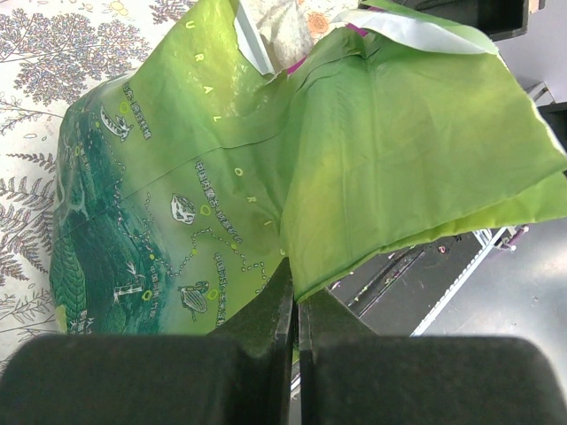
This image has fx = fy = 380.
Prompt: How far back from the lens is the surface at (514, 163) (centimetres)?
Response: 9.9 centimetres

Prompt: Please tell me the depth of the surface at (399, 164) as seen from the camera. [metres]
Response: 0.110 metres

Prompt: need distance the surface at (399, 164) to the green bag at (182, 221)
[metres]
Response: 0.098 metres

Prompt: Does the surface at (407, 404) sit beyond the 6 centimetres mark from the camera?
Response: no

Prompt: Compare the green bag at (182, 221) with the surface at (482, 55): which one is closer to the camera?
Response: the surface at (482, 55)

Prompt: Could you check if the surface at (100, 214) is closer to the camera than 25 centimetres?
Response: yes

